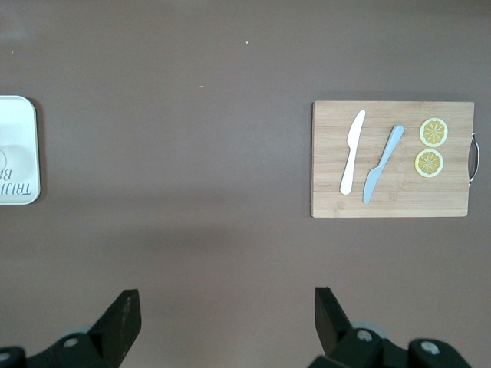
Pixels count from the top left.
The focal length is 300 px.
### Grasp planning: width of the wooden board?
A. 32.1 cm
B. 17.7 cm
A.

